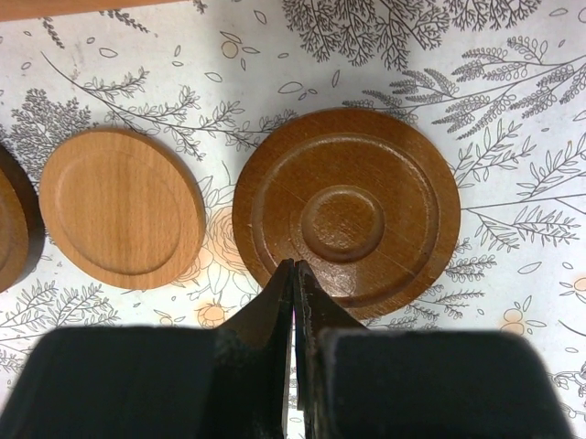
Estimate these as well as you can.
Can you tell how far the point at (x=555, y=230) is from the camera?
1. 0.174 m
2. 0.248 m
1

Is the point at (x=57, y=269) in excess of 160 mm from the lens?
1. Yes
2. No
1

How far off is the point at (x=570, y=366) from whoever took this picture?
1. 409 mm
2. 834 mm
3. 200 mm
3

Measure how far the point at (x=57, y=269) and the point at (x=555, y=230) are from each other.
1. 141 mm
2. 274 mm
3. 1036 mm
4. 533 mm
2

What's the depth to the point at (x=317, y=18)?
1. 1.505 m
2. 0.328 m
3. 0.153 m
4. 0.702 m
3

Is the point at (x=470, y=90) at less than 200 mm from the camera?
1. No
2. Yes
2

